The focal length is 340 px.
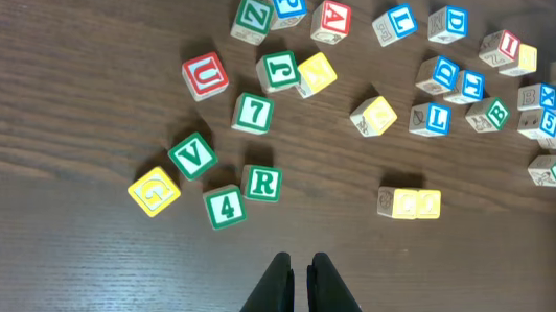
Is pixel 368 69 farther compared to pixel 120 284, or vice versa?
pixel 368 69

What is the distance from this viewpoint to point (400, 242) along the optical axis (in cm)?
37.7

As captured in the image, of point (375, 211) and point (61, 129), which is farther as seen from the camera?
point (375, 211)

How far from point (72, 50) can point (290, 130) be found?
0.201m

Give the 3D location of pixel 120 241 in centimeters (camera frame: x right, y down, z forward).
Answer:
(-13.4, 7.3, 29.9)

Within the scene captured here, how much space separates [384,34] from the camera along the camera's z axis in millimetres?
362

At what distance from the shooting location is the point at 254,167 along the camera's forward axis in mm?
302

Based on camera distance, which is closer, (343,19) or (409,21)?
(343,19)

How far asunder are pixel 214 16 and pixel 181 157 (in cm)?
14.1

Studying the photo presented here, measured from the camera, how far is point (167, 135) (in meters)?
0.311

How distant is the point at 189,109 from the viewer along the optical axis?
316mm

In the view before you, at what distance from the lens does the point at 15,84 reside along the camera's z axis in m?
0.279

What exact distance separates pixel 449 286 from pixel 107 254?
372 mm

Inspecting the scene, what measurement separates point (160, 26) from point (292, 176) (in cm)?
18.6

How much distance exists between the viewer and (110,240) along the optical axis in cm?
29.7

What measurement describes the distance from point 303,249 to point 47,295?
221mm

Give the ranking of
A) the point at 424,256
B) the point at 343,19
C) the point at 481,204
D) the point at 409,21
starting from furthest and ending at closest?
1. the point at 481,204
2. the point at 424,256
3. the point at 409,21
4. the point at 343,19

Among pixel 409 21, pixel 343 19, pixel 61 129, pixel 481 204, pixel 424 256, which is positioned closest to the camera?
pixel 61 129

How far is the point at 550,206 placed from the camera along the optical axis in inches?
17.54

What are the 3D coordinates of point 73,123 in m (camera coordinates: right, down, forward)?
(-0.169, -0.027, 0.290)

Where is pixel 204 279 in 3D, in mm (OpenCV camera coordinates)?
(-67, 114, 318)

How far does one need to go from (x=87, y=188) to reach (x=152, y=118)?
0.079 meters

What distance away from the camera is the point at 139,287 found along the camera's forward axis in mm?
302
